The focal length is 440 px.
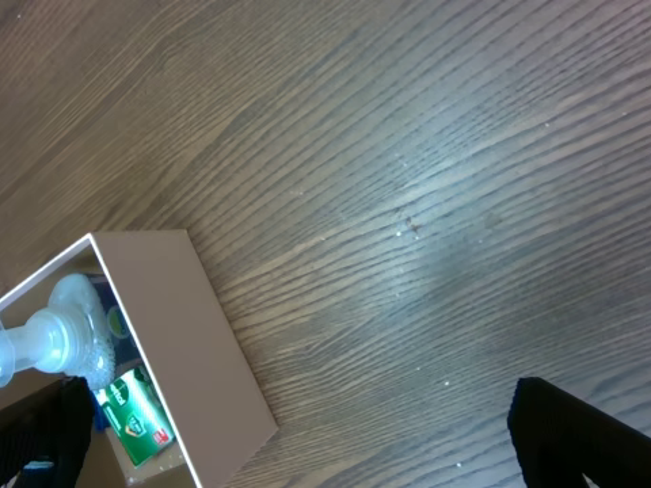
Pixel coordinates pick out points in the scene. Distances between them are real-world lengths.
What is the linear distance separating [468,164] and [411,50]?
90mm

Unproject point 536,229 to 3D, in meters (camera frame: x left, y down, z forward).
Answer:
(-0.135, -0.009, 0.291)

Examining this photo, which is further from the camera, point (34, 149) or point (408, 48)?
point (34, 149)

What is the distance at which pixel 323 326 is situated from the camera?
34.1cm

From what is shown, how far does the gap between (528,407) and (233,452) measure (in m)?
0.256

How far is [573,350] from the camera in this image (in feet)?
0.942

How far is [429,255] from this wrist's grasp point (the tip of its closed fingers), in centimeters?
23.4

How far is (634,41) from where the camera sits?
27.1 cm

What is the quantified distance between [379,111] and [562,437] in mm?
275

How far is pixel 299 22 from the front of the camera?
33.9 cm

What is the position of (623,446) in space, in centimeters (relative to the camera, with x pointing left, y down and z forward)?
(-4.2, 2.9, 6.5)

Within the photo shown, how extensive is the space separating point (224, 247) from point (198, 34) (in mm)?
184

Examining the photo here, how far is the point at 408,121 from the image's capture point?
0.315 metres

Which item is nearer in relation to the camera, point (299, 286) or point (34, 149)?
point (299, 286)

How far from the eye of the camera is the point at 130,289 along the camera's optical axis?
28.6cm

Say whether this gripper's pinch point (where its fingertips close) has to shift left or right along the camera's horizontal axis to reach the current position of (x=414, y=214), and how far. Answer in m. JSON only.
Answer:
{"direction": "right", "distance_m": 0.069}

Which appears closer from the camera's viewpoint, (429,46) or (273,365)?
(429,46)

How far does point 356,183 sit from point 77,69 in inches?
12.15

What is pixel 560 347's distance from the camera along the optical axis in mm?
289

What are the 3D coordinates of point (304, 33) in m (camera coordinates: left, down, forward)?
(0.017, -0.163, 0.337)

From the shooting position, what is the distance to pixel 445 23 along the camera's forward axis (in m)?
0.304

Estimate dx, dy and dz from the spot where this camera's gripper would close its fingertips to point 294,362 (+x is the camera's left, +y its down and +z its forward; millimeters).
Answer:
(18, 60, 256)

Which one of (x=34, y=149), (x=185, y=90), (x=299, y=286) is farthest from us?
(x=34, y=149)

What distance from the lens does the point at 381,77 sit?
1.048ft

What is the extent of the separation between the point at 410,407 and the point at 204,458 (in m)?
0.147

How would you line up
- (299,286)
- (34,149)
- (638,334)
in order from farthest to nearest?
(34,149) → (299,286) → (638,334)

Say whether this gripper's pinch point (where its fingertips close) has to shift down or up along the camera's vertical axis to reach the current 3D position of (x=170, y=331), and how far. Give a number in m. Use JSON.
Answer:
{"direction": "down", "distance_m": 0.027}
